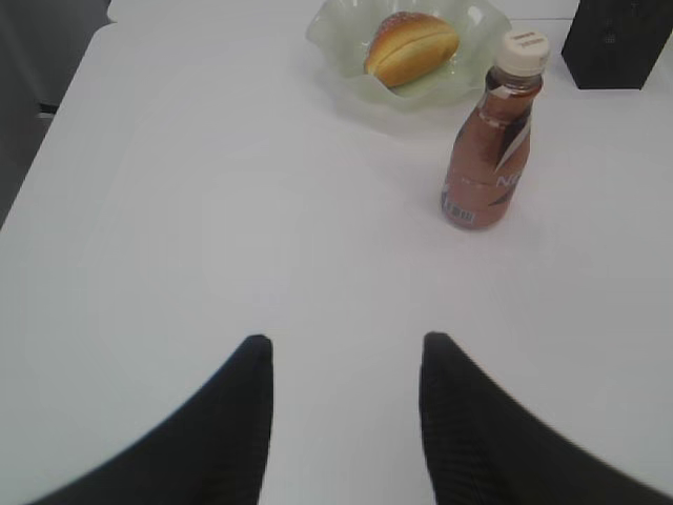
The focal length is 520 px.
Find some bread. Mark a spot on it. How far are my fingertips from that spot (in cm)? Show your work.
Where the fingertips would meet: pixel (346, 372), depth ≈ 12.0 cm
Bread: pixel (412, 42), depth ≈ 53.3 cm
Ahead = object depth - fingertip depth = 53.3 - 12.0 = 41.3 cm
Right of the fingertips ≈ 7.6 cm
Down from the fingertips ≈ -23.0 cm
Straight-line distance = √(ahead² + right² + down²) = √(41.3² + 7.6² + (-23.0)²) = 47.9 cm
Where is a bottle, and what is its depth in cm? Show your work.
Pixel: (491, 147)
Edge pixels: (462, 226), (535, 32)
Apparent span = √((535 - 462)² + (226 - 32)²) = 207 px
Physical span ≈ 15.7 cm
Distance = focal length × physical span / apparent span = 520 × 15.7 / 207 = 39.4 cm
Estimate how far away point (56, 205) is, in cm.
44.7
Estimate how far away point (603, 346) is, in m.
0.37
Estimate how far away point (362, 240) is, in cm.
42.8
